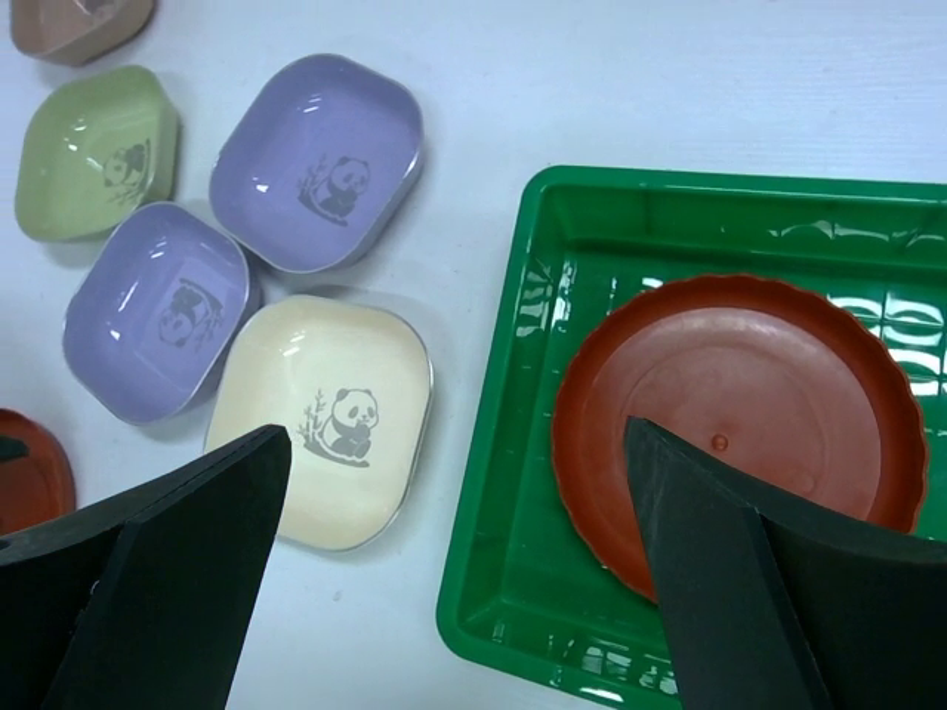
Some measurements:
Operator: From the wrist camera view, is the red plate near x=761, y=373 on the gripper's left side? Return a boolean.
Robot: false
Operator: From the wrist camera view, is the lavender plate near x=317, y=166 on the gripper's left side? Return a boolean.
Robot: true
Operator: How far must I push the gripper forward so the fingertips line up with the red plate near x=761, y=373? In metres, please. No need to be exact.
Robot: The axial distance from the jaws to the red plate near x=761, y=373 is 0.11 metres.
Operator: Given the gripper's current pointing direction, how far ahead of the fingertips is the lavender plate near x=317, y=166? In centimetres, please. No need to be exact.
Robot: Projected onto the approach axis, the distance from the fingertips to the lavender plate near x=317, y=166 comes to 30 centimetres.
